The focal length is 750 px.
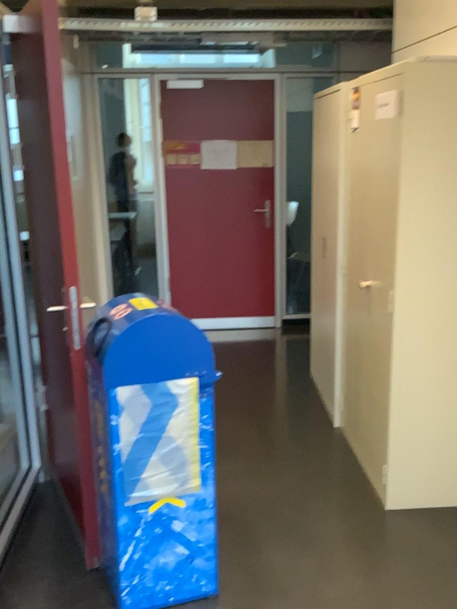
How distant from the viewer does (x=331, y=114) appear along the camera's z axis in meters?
4.39

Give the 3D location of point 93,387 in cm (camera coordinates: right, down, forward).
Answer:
(-48, 29, 265)

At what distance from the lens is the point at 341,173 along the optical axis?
3.95 m

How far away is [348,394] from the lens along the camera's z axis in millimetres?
3823

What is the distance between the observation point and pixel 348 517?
3.25m

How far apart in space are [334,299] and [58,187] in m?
1.98

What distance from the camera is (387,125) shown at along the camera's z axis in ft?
10.4

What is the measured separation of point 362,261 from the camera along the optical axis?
360 cm

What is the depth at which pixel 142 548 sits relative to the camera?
102 inches

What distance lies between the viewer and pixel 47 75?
262 cm

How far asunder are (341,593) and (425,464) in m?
0.84

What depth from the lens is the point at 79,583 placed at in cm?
279

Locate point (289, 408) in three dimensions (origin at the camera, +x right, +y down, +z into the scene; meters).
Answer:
(0.38, 0.65, 4.64)

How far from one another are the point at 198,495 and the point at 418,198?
1.48m

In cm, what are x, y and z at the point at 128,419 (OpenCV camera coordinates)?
(-33, 38, 246)

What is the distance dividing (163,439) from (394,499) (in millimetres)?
1316
